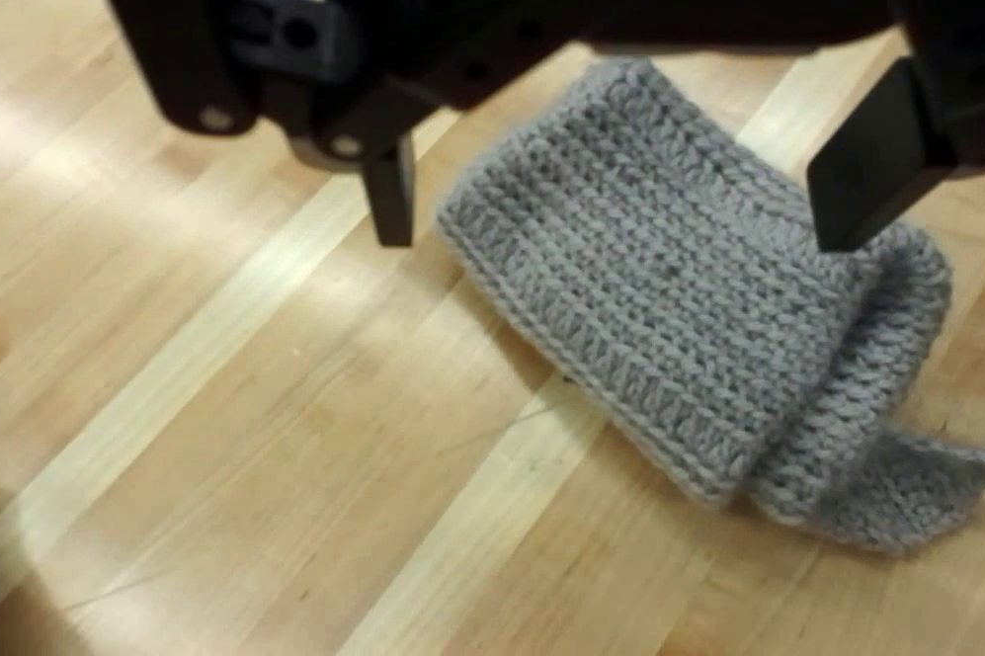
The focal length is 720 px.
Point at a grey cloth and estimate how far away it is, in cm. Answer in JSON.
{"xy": [669, 280], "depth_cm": 22.0}
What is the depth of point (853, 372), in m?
0.206
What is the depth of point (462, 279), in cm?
25.5
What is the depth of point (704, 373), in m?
0.207
